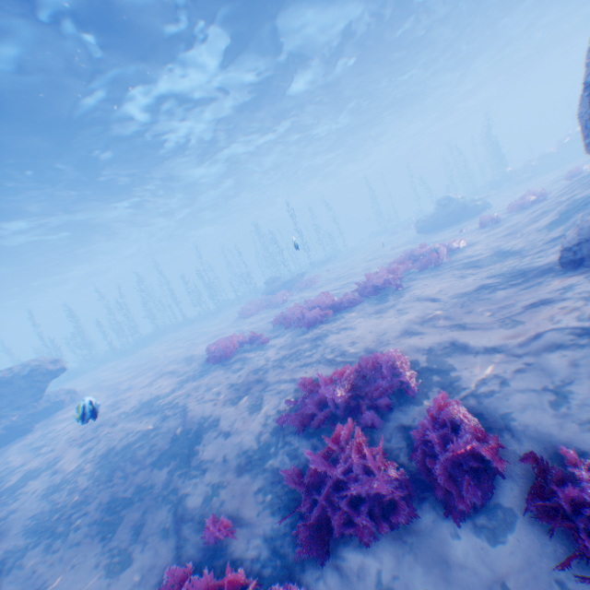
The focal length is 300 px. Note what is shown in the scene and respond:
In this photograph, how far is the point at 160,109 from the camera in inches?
637

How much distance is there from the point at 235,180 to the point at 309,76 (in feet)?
52.9

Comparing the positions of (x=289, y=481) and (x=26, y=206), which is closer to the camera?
(x=289, y=481)

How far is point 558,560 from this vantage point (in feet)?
8.73

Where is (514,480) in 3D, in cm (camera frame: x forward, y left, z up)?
(325, -243, -205)

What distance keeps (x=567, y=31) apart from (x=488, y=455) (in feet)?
162

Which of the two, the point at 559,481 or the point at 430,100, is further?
the point at 430,100

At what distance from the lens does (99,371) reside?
25562 mm

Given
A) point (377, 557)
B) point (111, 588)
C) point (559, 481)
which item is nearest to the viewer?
point (559, 481)

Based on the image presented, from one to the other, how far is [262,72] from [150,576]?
20.9 m

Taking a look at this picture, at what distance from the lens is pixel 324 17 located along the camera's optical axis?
14609mm

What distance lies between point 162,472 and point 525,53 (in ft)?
162

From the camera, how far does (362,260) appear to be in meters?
23.2

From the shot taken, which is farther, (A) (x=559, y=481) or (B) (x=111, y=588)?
(B) (x=111, y=588)

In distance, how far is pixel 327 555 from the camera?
11.8ft

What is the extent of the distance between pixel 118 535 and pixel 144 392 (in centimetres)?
728

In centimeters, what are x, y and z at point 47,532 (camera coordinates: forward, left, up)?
(562, 471, -452)

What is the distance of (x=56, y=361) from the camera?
48.0ft

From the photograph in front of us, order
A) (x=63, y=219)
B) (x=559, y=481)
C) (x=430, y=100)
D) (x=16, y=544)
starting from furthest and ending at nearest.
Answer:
(x=430, y=100) > (x=63, y=219) > (x=16, y=544) > (x=559, y=481)

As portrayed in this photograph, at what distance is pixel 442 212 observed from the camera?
22.1m

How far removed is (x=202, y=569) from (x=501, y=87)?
2374 inches

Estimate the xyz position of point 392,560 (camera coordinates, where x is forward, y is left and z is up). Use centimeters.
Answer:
(335, -110, -301)

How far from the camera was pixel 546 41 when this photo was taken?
1261 inches
